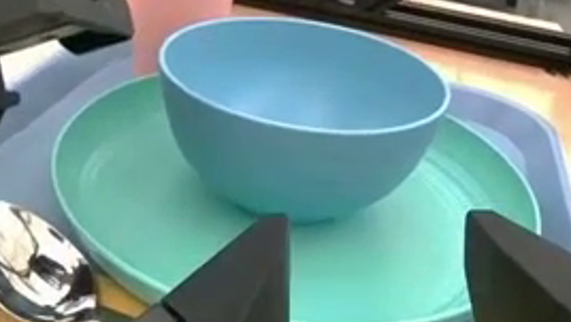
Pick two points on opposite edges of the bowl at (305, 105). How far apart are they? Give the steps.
Physical size ≈ 12.4 cm
Edge pixels: (166, 98), (430, 142)
Size in pixels = √((430 − 166)² + (142 − 98)²) = 268 px
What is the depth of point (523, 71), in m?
0.665
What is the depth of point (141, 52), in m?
0.479
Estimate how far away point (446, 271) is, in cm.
33.8
